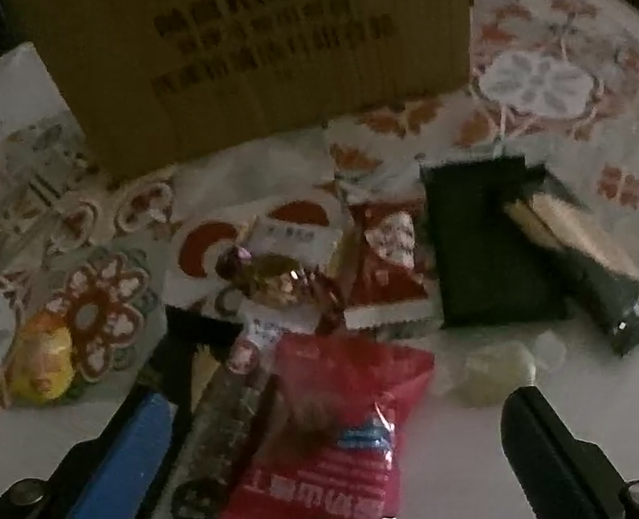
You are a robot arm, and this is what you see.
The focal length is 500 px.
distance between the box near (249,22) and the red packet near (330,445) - 197 mm
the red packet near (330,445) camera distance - 147 mm
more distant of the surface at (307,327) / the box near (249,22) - The box near (249,22)
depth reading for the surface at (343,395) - 158 mm
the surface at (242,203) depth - 256 mm
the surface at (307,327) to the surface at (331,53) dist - 148 mm
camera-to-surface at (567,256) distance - 176 mm
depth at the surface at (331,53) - 248 mm
